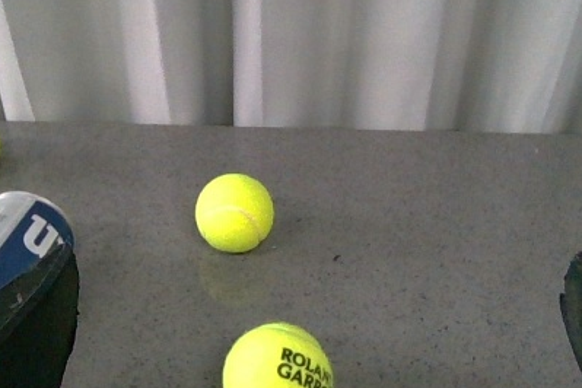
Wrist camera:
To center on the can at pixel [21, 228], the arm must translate left.
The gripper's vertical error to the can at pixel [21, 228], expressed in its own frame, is 7.8 in down.
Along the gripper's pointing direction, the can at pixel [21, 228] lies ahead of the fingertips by 9.9 in.
